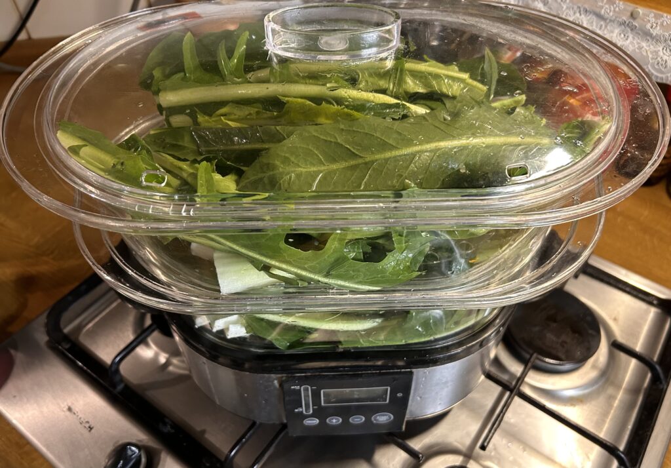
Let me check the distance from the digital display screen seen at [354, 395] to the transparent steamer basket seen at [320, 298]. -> 3.8 inches.
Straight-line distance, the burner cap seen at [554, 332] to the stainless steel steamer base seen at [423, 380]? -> 7.2 inches.
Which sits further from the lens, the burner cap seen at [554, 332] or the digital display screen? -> The burner cap.
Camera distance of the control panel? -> 20.8 inches.
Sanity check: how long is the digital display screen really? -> 2.0 inches.
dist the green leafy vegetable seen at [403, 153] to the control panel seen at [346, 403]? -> 8.2 inches.
